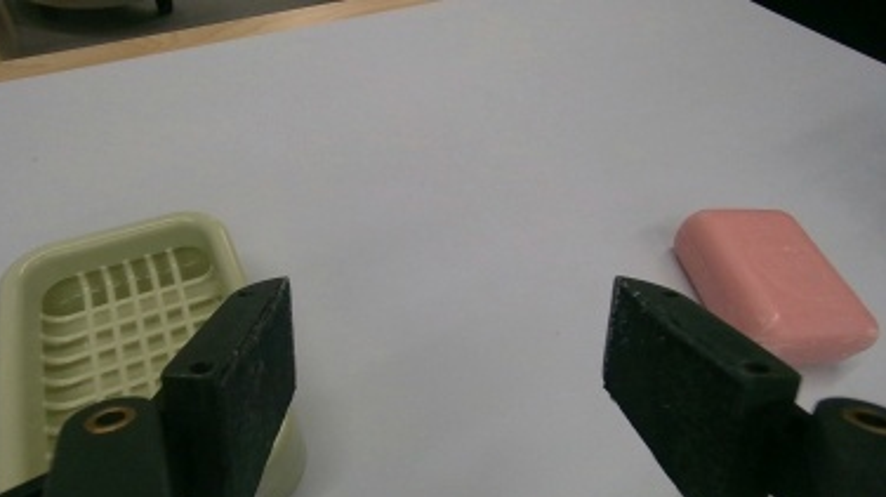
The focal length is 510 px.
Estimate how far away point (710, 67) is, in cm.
38.8
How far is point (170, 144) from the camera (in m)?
0.291
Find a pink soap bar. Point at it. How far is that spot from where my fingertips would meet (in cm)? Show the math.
Where the fingertips would meet: at (439, 316), depth ≈ 11.4 cm
Pink soap bar: at (769, 283), depth ≈ 21.5 cm
Ahead = object depth - fingertip depth = 21.5 - 11.4 = 10.1 cm
Right of the fingertips ≈ 14.9 cm
Down from the fingertips ≈ -0.7 cm
Straight-line distance = √(ahead² + right² + down²) = √(10.1² + 14.9² + (-0.7)²) = 18.0 cm
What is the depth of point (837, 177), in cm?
31.2
